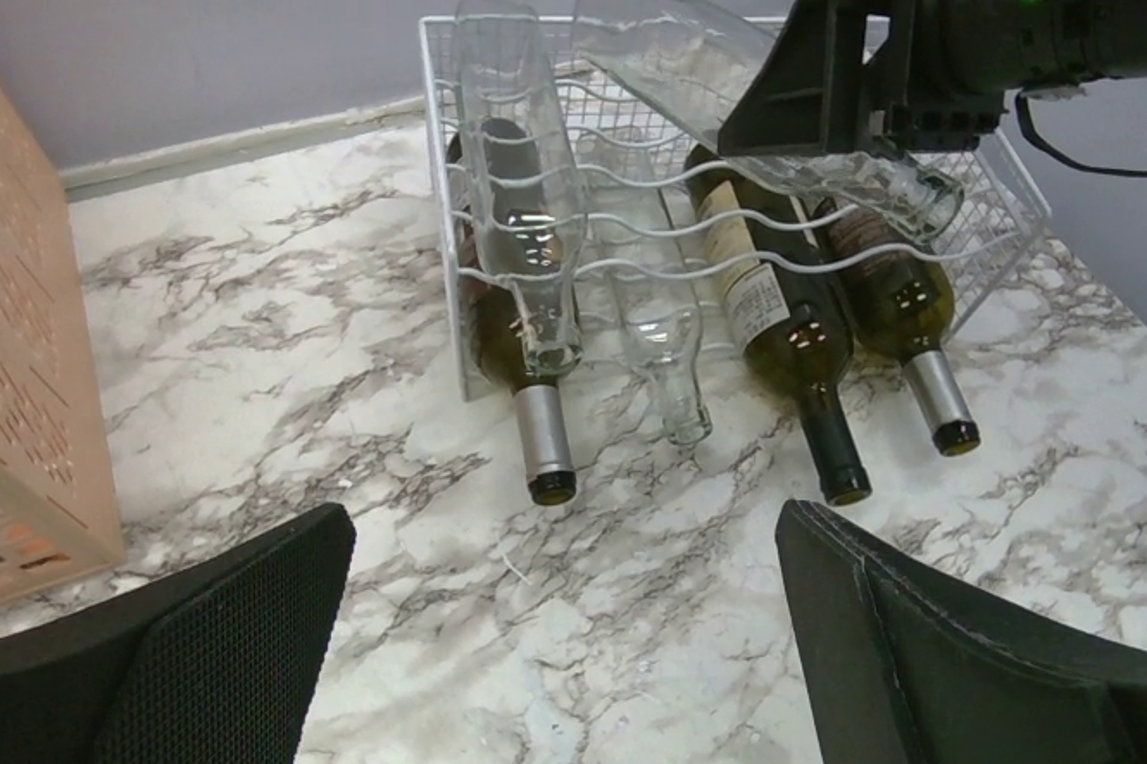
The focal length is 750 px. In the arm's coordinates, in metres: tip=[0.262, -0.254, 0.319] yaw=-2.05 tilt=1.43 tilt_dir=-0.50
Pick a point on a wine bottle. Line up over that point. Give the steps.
Wine bottle: pixel (535, 430)
Spot straight below the gripper: (510, 753)
Offset right in the picture: about 0.004 m
Offset up in the picture: about 0.169 m
Picture right, in the arm's axes = (cos(yaw), sin(yaw)) = (cos(-2.05), sin(-2.05)) = (-0.461, -0.887)
Picture up, in the arm's axes = (-sin(yaw), cos(yaw)) = (0.887, -0.461)
Move = offset right * picture right + offset up * picture up = 0.004 * (-0.461, -0.887) + 0.169 * (0.887, -0.461) = (0.148, -0.081) m
Goal = tip + move = (0.262, -0.254) + (0.148, -0.081) = (0.410, -0.335) m
Length of the move = sqrt(0.148^2 + (-0.081)^2) = 0.169 m
Lined up already (within 0.02 m)? 0.169 >= 0.02, so no
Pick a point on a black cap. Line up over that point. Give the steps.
Black cap: pixel (554, 483)
Spot straight below the gripper: (510, 753)
Offset right in the picture: about 0.016 m
Offset up in the picture: about 0.136 m
Picture right, in the arm's axes = (cos(yaw), sin(yaw)) = (cos(-2.05), sin(-2.05)) = (-0.461, -0.887)
Picture up, in the arm's axes = (-sin(yaw), cos(yaw)) = (0.887, -0.461)
Move = offset right * picture right + offset up * picture up = 0.016 * (-0.461, -0.887) + 0.136 * (0.887, -0.461) = (0.113, -0.077) m
Goal = tip + move = (0.262, -0.254) + (0.113, -0.077) = (0.375, -0.331) m
Length of the move = sqrt(0.113^2 + (-0.077)^2) = 0.137 m
Lined up already (within 0.02 m)? 0.137 >= 0.02, so no
